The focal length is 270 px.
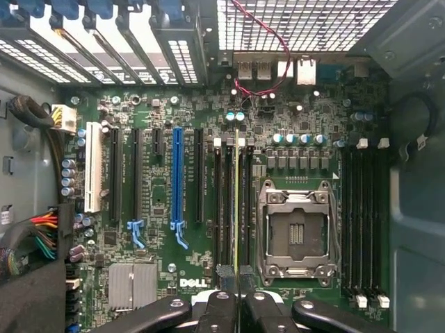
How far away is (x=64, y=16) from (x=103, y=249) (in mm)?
203

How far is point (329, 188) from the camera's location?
0.27 metres

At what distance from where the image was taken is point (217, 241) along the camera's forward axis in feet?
0.87

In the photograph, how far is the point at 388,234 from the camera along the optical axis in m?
0.27

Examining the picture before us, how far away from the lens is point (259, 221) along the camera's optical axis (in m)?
0.27

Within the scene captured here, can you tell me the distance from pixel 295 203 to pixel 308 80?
11.4 cm

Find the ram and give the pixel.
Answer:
[236, 209]

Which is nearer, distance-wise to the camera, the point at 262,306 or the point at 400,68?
the point at 262,306

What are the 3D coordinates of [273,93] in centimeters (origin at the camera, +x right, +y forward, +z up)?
(5.1, 27.1, 7.6)

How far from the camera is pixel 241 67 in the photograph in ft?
0.84

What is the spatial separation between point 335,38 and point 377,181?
141mm

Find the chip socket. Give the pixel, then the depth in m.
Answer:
(297, 231), 0.266 m

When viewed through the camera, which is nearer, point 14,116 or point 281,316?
point 281,316

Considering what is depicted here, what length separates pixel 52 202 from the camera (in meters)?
0.27

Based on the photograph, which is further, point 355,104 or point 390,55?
point 355,104

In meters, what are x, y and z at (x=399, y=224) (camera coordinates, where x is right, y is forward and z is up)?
(0.167, 0.256, -0.052)

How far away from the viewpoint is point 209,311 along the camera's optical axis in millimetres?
87

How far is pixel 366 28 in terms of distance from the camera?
19.8 cm

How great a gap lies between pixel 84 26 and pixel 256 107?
0.16m
